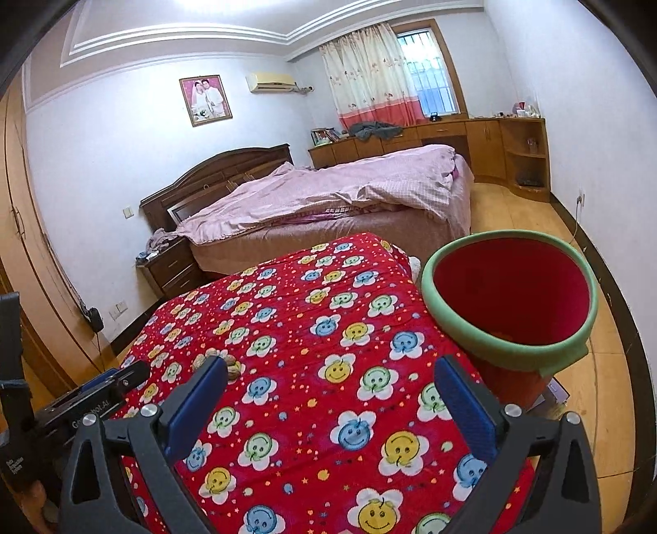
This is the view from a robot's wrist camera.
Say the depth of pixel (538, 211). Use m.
about 1.52 m
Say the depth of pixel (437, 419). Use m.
about 0.16 m
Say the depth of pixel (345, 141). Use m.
about 3.13 m
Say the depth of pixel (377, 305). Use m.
about 0.31 m
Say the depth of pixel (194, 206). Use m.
about 2.07 m
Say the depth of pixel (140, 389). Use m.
about 0.29 m
